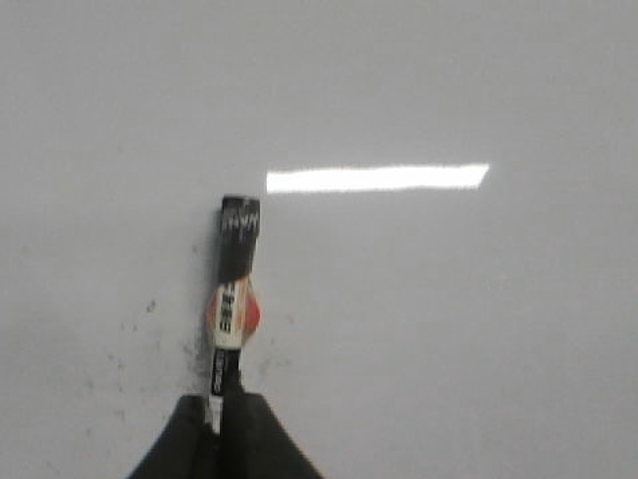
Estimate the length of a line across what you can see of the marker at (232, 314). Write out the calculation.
Real span: about 2.8 cm
Opposite edges: (207, 314), (259, 314)
Apparent span = 259 - 207 = 52 px
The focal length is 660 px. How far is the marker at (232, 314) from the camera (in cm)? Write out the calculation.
Depth = focal length * real span / apparent span = 660 * 2.8 / 52 = 35.5 cm
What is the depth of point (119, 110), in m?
0.36
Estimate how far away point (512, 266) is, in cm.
36.5
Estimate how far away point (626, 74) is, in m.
0.35
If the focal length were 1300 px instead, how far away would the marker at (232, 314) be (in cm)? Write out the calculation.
Depth = focal length * real span / apparent span = 1300 * 2.8 / 52 = 70.0 cm
